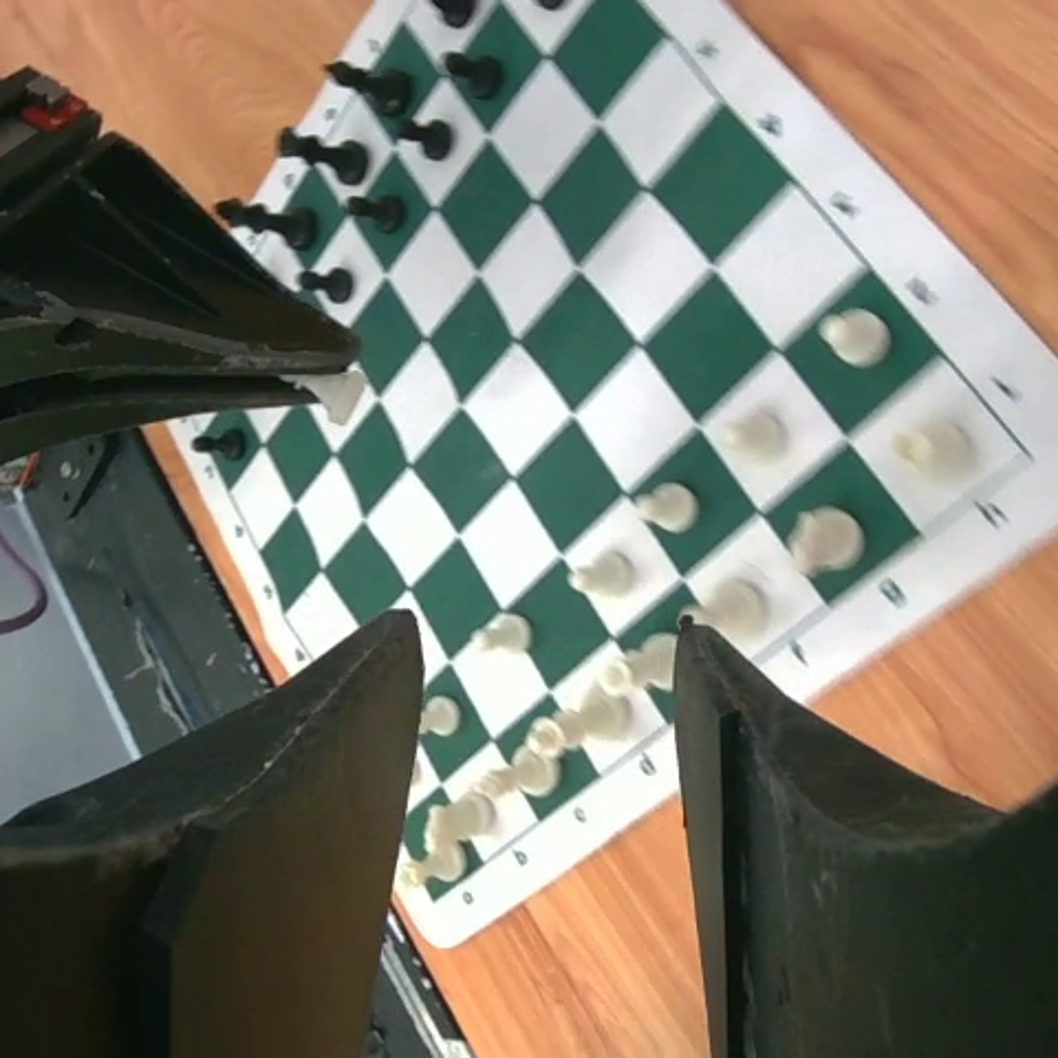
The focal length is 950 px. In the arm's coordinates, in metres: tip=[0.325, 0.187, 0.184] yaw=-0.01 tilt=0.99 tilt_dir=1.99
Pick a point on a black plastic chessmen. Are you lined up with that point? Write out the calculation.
Black plastic chessmen: pixel (386, 87)
Spot straight below the gripper: (866, 573)
Error right in the image ~ -0.191 m
Error up in the image ~ 0.193 m
Image right, in the arm's axes = (cos(yaw), sin(yaw)) = (cos(-0.01), sin(-0.01)) = (1.000, -0.010)
Image up, in the arm's axes = (-sin(yaw), cos(yaw)) = (0.010, 1.000)
Move = error right * image right + error up * image up = -0.191 * (1.000, -0.010) + 0.193 * (0.010, 1.000) = (-0.189, 0.195) m
Goal = tip + move = (0.325, 0.187) + (-0.189, 0.195) = (0.136, 0.382) m
Distance to move = sqrt((-0.189)**2 + 0.195**2) = 0.272 m
Lined up (within 0.02 m)? 0.272 >= 0.02, so no
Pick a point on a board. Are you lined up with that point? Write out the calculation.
Board: pixel (657, 214)
Spot straight below the gripper: (866, 573)
Error right in the image ~ -0.070 m
Error up in the image ~ 0.121 m
Image right, in the arm's axes = (cos(yaw), sin(yaw)) = (cos(-0.01), sin(-0.01)) = (1.000, -0.010)
Image up, in the arm's axes = (-sin(yaw), cos(yaw)) = (0.010, 1.000)
Move = error right * image right + error up * image up = -0.070 * (1.000, -0.010) + 0.121 * (0.010, 1.000) = (-0.069, 0.122) m
Goal = tip + move = (0.325, 0.187) + (-0.069, 0.122) = (0.256, 0.309) m
Distance to move = sqrt((-0.069)**2 + 0.122**2) = 0.140 m
Lined up (within 0.02 m)? 0.140 >= 0.02, so no
